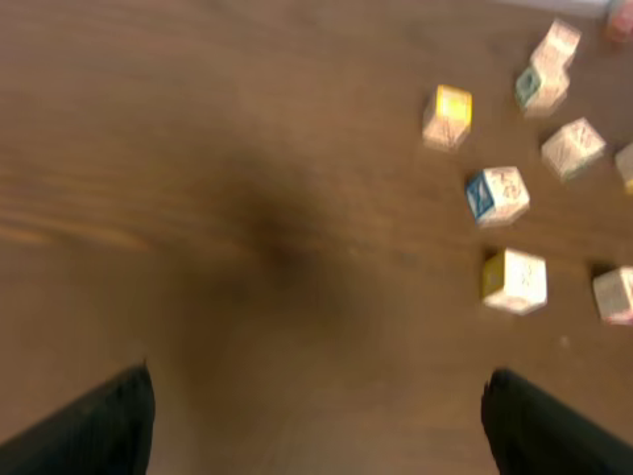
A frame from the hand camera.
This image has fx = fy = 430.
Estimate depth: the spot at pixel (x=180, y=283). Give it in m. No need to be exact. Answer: That's 0.27 m.
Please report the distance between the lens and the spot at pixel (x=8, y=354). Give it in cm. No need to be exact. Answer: 24 cm.
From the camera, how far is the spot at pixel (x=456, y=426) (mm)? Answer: I'd say 266 mm.
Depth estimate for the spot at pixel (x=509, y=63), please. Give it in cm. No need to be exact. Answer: I'd estimate 42 cm.
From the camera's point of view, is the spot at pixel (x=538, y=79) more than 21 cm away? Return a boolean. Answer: True
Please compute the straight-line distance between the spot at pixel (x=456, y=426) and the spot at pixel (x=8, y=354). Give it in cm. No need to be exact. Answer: Estimated: 27 cm.
